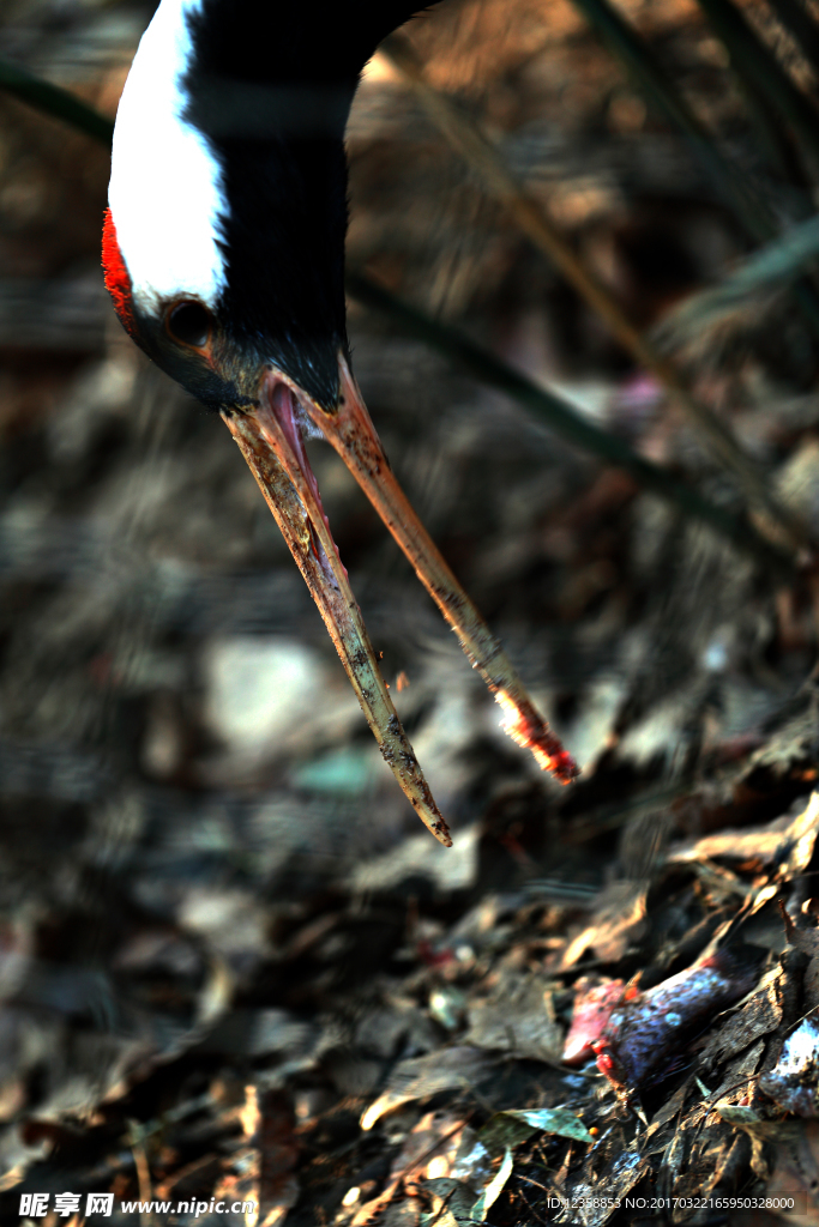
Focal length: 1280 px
the twig at x=589, y=285 depth value: 17.3in
